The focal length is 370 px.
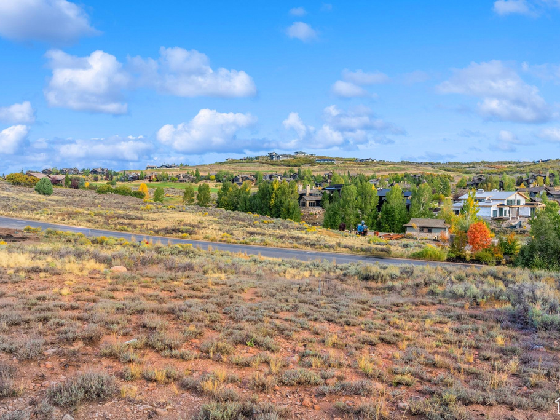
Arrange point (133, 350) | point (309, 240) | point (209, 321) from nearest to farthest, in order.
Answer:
point (133, 350)
point (209, 321)
point (309, 240)

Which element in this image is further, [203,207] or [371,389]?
[203,207]

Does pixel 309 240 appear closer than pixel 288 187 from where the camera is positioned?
Yes

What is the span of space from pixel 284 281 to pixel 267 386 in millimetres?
10330

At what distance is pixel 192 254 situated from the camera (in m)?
24.2

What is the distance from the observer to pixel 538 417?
5.94 metres

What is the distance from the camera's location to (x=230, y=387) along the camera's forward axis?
6448 mm

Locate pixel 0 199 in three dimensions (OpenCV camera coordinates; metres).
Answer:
(-43.78, -1.60, 56.20)

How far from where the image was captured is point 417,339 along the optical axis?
380 inches

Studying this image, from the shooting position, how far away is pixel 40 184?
73.1m

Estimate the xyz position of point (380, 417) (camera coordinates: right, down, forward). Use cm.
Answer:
(158, 326, 582)

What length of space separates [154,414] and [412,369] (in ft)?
16.4

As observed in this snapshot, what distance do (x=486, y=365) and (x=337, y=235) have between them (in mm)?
43808

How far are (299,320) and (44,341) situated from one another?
6.38 m

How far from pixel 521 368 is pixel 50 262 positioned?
1782cm

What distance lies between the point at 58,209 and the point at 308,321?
166 ft

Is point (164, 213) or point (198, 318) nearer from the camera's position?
point (198, 318)

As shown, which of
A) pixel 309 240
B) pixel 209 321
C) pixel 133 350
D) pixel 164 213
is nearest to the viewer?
pixel 133 350

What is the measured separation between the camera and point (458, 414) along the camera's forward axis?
5.79 m

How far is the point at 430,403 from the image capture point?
625cm

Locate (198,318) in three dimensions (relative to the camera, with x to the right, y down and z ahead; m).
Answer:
(-2.28, 3.01, 10.15)

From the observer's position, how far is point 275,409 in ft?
18.8

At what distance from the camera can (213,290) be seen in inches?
550
